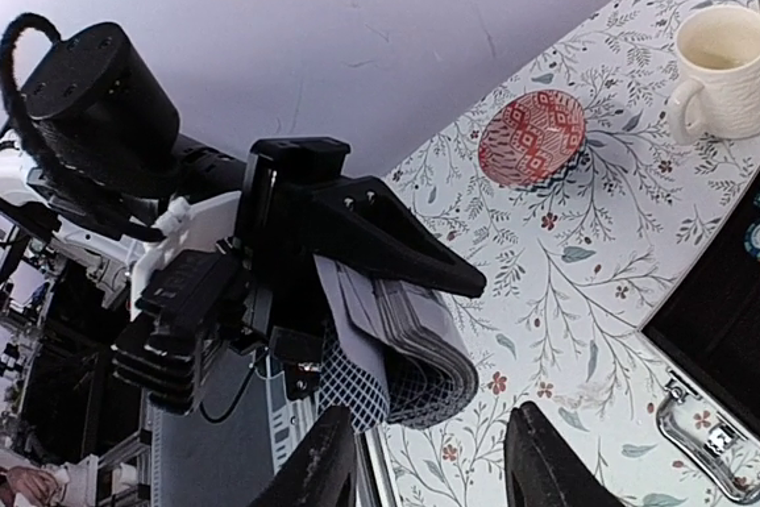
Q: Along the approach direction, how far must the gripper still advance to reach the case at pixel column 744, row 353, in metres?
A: About 0.112 m, forward only.
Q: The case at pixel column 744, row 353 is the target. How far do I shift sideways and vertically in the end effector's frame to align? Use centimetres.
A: Go 22.4 cm right and 11.9 cm down.
